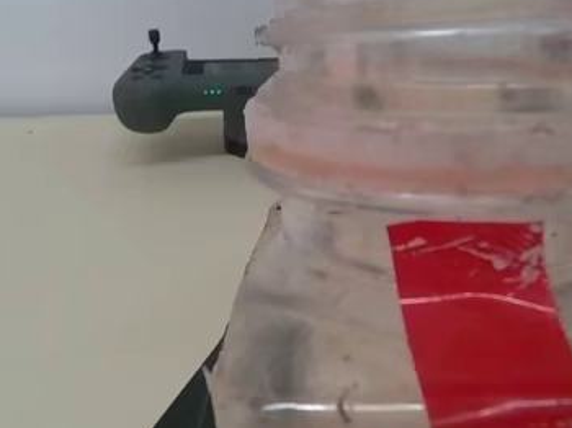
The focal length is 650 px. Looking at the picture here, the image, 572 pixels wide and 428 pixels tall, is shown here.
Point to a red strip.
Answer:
(500, 405)

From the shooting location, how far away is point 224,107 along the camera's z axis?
0.441 m

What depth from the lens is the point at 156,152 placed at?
47.2 cm

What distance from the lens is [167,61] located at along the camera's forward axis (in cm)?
46.2

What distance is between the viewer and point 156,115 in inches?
16.99
